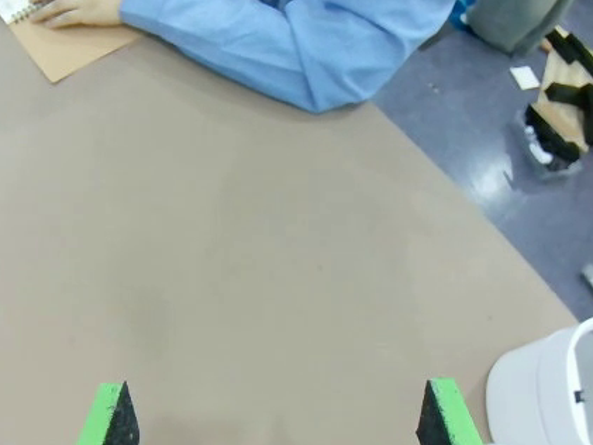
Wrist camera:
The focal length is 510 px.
<question>Quick one: depth of pixel (455,304)?</question>
<answer>53.0 cm.</answer>
<question>closest to cam between pixel (488,7) and pixel (100,102)?</question>
<answer>Pixel (100,102).</answer>
<question>What's the camera depth reading for pixel (23,171)?</question>
<answer>49.2 cm.</answer>
<question>Depth of pixel (52,109) from the viewer?</question>
<answer>53.0 cm.</answer>
<question>How far would I have to move to get from pixel (455,304) to pixel (100,102) in a straight line?</question>
<answer>45.6 cm.</answer>
<question>Tell me the distance between the camera and pixel (412,402).</question>
<answer>47.4 cm.</answer>
